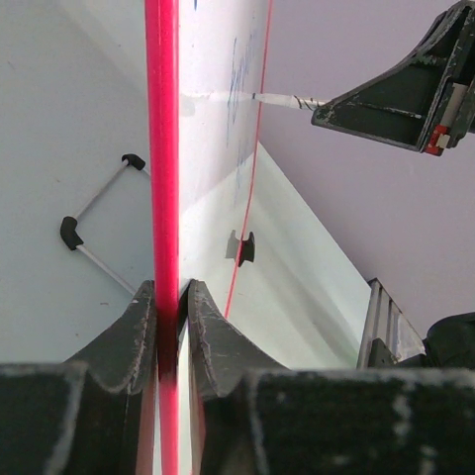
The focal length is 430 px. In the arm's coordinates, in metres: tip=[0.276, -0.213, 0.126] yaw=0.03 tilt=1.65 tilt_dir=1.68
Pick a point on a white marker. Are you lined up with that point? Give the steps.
White marker: pixel (298, 104)
Going straight down, the gripper lands at: (14, 413)
Offset right in the image ≈ 0.101 m
Offset up in the image ≈ 0.230 m
Image right, in the arm's axes = (cos(yaw), sin(yaw)) = (cos(0.03), sin(0.03)) = (1.000, 0.030)
Image up, in the arm's axes = (-sin(yaw), cos(yaw)) = (-0.030, 1.000)
Move = offset right × image right + offset up × image up = 0.101 × (1.000, 0.030) + 0.230 × (-0.030, 1.000) = (0.094, 0.233) m
Goal = tip + move = (0.276, -0.213) + (0.094, 0.233) = (0.370, 0.020) m
Distance to move = √(0.094² + 0.233²) = 0.251 m
Lined up (within 0.02 m)? 0.251 ≥ 0.02, so no
